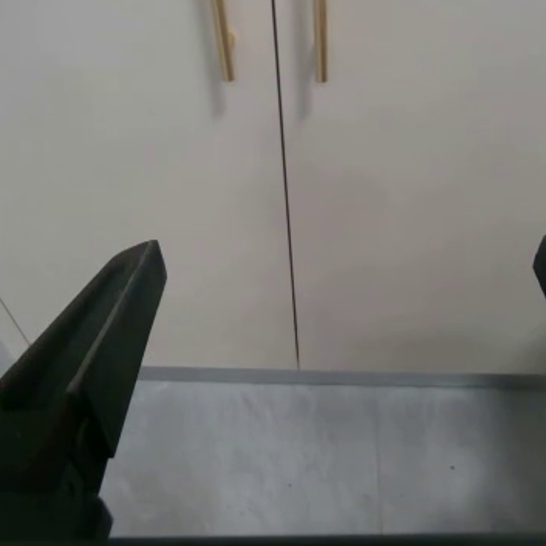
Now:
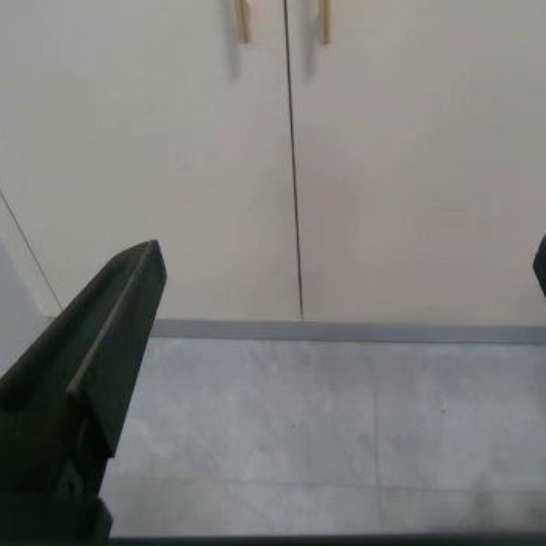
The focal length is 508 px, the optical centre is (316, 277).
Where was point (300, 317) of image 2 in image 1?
[297, 365]
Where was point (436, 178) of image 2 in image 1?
[450, 225]
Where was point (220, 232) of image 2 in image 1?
[207, 280]
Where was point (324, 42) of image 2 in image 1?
[320, 80]
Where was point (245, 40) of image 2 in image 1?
[229, 78]
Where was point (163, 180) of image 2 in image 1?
[141, 225]
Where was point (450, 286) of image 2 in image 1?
[463, 336]
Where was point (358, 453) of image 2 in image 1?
[359, 518]
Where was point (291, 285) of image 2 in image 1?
[287, 333]
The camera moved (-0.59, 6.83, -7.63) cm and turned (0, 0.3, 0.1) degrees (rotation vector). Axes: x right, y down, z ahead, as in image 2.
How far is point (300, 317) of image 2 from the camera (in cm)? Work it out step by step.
In image 1: (297, 365)
Lens distortion: small
Corrected for the turn = (297, 365) rotated by (0, -0.3, -0.1) degrees = (294, 365)
Parallax in y = 365 - 317 = 48 px
Pixels from centre = 365 - 277 = 88 px
Depth = (focal length · move down - pixels from centre · move ahead) / parallax = (508 · 6.83 - 88 · (-7.63)) / 48 = (3469.64 - (-671.44)) / 48 = 4141.08 / 48 = 86.3 cm
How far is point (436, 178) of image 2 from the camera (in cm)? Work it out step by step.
In image 1: (450, 225)
Lens distortion: small
Corrected for the turn = (450, 225) rotated by (0, -0.3, -0.1) degrees = (447, 225)
Parallax in y = 225 - 178 = 47 px
Pixels from centre = 225 - 277 = -52 px
Depth = (focal length · move down - pixels from centre · move ahead) / parallax = (508 · 6.83 - (-52) · (-7.63)) / 47 = (3469.64 - 396.76) / 47 = 3072.88 / 47 = 65.4 cm
